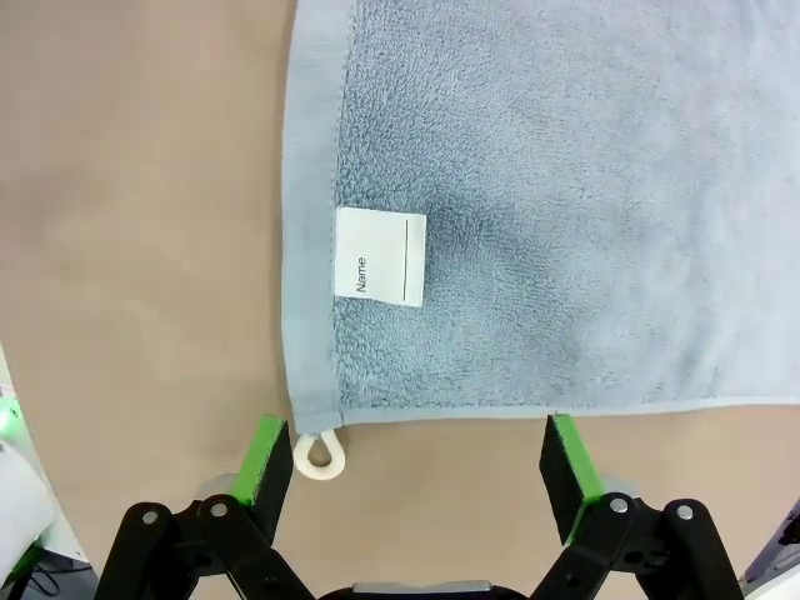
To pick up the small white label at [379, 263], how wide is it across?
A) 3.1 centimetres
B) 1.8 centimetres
A
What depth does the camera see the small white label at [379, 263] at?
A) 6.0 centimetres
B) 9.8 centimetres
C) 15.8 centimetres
C
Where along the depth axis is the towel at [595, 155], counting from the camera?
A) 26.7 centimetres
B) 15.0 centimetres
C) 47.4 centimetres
B
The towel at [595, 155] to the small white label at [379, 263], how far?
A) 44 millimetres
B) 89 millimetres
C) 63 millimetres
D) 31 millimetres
B
